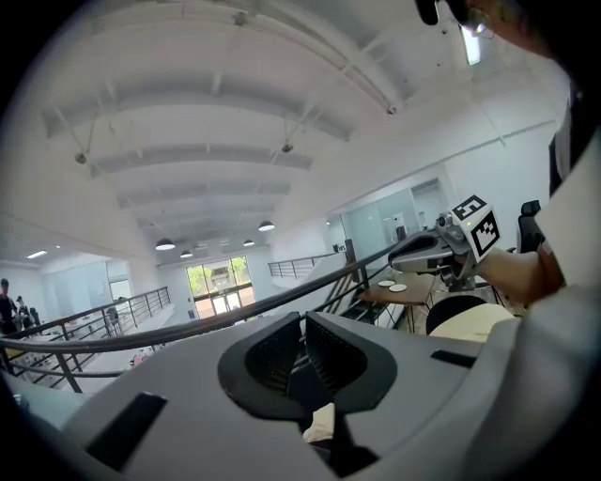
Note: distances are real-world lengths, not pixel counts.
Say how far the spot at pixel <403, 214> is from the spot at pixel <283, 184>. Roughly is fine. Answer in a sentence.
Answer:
It's about 4.3 metres.
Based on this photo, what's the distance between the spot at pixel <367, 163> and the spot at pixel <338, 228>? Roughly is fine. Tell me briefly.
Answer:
About 3.2 metres apart.
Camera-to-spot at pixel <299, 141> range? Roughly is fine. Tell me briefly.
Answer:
3.0 metres or so.
